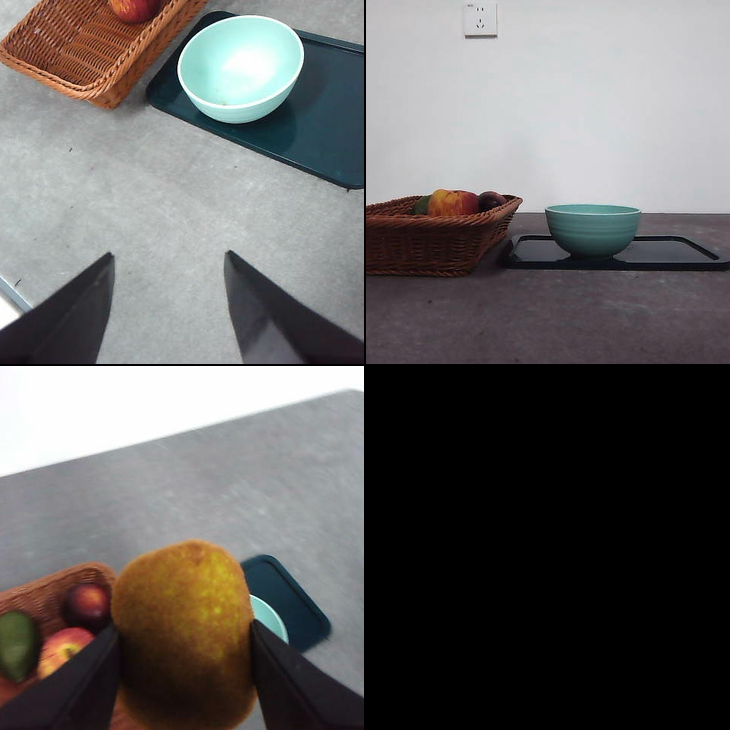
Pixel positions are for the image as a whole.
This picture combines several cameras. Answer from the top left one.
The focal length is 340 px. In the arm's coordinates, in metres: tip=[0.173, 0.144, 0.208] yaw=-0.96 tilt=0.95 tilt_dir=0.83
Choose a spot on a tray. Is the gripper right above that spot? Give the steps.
Tray: at (344, 121)
Going straight down, the gripper lands at: (234, 334)
Offset right in the image: about 0.127 m
Offset up in the image: about 0.188 m
Image right, in the arm's axes = (cos(yaw), sin(yaw)) = (cos(-0.96), sin(-0.96)) = (0.574, -0.819)
Image up, in the arm's axes = (-sin(yaw), cos(yaw)) = (0.819, 0.574)
Move = offset right * image right + offset up * image up = 0.127 * (0.574, -0.819) + 0.188 * (0.819, 0.574) = (0.227, 0.004) m
Target = tip + move = (0.173, 0.144) + (0.227, 0.004) = (0.400, 0.148) m
Length of the move = sqrt(0.227^2 + 0.004^2) = 0.227 m
Lined up (within 0.02 m)? 0.227 >= 0.02, so no
